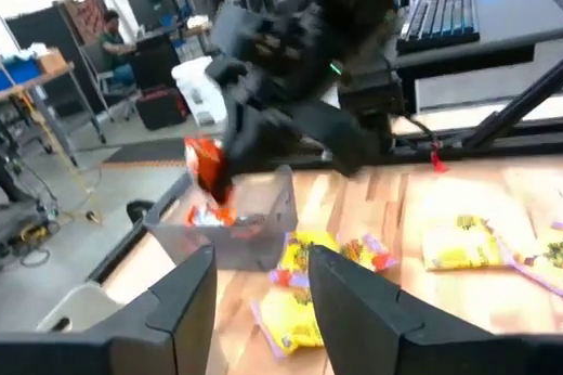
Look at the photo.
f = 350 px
L/R of the packet at (x=462, y=243) w.r.t. gripper = Right
depth at the packet at (x=462, y=243) = 38.3 cm
